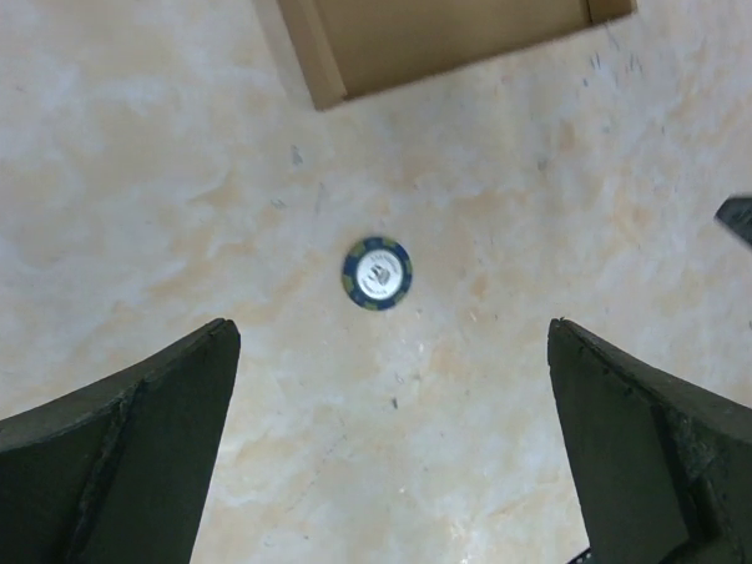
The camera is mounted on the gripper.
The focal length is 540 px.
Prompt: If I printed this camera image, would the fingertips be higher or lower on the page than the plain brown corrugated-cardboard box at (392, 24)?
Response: lower

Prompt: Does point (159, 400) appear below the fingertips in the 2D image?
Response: yes

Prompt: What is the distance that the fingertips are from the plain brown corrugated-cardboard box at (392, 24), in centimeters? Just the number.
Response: 20.1

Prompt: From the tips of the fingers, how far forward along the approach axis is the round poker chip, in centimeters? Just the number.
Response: 10.5

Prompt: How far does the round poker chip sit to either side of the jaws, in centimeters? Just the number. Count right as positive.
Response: -0.8

